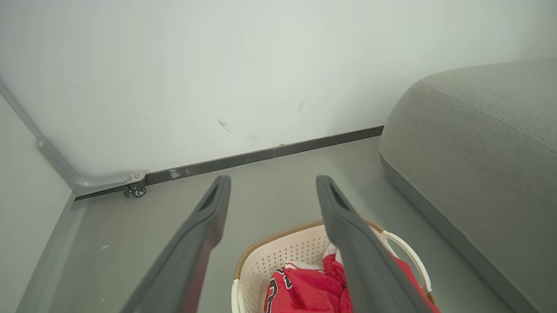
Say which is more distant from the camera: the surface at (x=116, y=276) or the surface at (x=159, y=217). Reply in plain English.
Between the surface at (x=116, y=276) and the surface at (x=159, y=217), the greater distance from the camera belongs to the surface at (x=159, y=217).
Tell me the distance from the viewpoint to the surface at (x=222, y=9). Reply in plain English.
The camera sees the surface at (x=222, y=9) at a depth of 54.0 cm.
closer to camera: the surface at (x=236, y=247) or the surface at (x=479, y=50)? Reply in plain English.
Of the surface at (x=479, y=50) and the surface at (x=236, y=247), the one nearer the lens is the surface at (x=236, y=247).
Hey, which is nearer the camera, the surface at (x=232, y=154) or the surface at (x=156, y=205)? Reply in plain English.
Between the surface at (x=232, y=154) and the surface at (x=156, y=205), the one that comes first in depth is the surface at (x=156, y=205).
